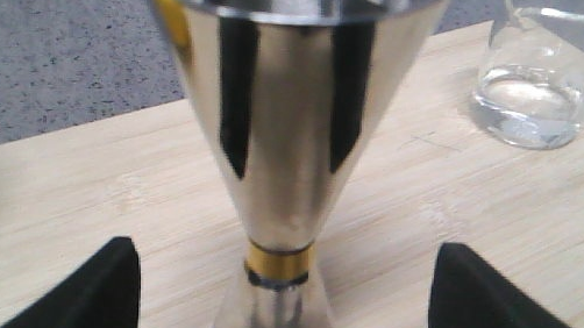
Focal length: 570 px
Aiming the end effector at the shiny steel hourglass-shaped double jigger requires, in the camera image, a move up.
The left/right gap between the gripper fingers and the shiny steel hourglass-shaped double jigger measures 0.2 centimeters right.
